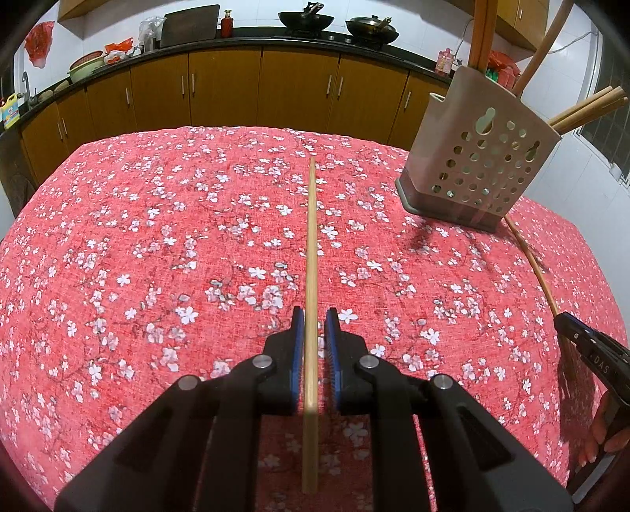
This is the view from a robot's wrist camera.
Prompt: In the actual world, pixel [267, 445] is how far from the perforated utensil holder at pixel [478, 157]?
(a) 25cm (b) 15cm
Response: (a)

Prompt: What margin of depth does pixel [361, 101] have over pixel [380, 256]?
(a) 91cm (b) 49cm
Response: (a)

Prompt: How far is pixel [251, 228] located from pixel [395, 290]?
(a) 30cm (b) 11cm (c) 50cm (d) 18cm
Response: (b)

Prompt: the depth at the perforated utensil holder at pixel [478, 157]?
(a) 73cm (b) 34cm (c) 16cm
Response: (c)

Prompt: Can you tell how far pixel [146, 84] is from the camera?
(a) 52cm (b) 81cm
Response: (b)

